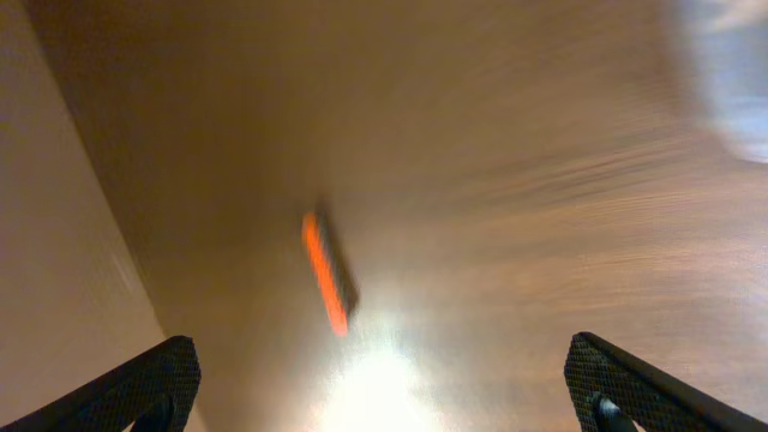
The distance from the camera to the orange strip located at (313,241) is 42 cm.
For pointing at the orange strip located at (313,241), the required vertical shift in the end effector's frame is down.
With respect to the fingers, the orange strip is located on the left.
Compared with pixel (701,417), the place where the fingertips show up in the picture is higher.
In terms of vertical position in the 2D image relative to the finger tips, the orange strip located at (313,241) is further up.
